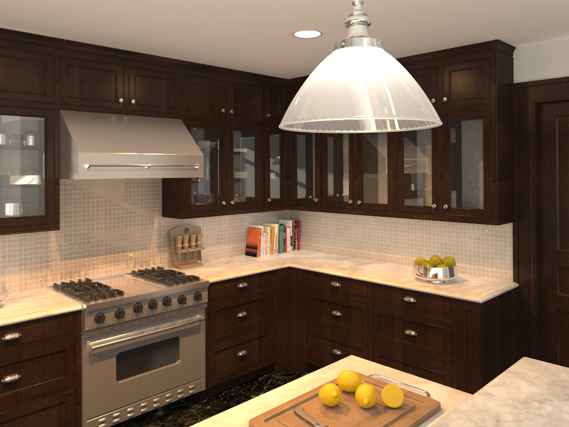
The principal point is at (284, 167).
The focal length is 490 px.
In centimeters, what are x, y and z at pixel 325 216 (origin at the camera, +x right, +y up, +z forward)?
(40, -48, 478)

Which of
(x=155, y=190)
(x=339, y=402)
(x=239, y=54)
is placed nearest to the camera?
(x=339, y=402)

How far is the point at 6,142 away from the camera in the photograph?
9.85 ft

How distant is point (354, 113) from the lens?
0.82 meters

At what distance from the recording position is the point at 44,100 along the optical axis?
315cm

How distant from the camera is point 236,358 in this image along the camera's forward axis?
387cm

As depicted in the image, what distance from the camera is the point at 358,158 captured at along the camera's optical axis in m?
4.14

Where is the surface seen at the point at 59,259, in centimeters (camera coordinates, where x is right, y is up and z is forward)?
(-160, -66, 350)

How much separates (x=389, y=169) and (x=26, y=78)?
266cm

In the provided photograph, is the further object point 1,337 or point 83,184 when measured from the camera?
point 83,184

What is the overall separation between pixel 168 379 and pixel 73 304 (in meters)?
0.90

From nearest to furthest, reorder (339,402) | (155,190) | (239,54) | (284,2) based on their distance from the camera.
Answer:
1. (339,402)
2. (284,2)
3. (239,54)
4. (155,190)

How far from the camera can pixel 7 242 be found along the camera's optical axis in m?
3.26

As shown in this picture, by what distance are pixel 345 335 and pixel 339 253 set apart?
0.95 meters

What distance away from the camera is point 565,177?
3.38 m

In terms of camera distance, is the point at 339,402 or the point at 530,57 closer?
the point at 339,402

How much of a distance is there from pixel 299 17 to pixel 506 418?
7.24ft

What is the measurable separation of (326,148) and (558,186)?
6.03 feet

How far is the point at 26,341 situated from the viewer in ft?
9.14

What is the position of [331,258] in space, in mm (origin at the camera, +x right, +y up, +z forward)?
(428, -836, 4476)

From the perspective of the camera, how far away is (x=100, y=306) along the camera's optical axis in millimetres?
3011

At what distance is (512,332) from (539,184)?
3.49ft

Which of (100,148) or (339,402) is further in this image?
(100,148)
